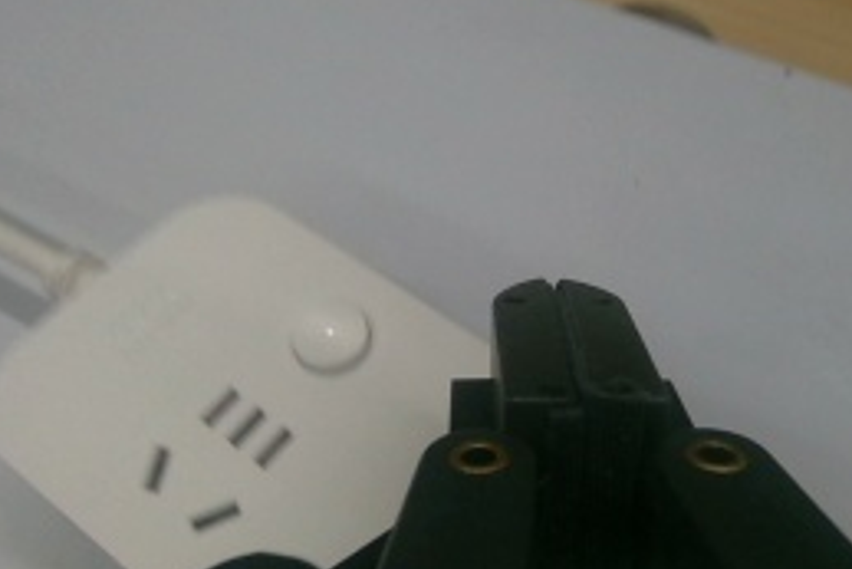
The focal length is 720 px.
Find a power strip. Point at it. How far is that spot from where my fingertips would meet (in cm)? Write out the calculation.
Where the fingertips would meet: at (529, 337), depth ≈ 11.2 cm
Power strip: at (218, 402), depth ≈ 12.7 cm
Ahead = object depth - fingertip depth = 12.7 - 11.2 = 1.5 cm
Right of the fingertips ≈ -5.4 cm
Down from the fingertips ≈ 1.3 cm
Distance = √(ahead² + right² + down²) = √(1.5² + (-5.4)² + 1.3²) = 5.8 cm
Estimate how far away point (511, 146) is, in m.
0.21
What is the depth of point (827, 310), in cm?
18.5
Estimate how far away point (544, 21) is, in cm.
23.9
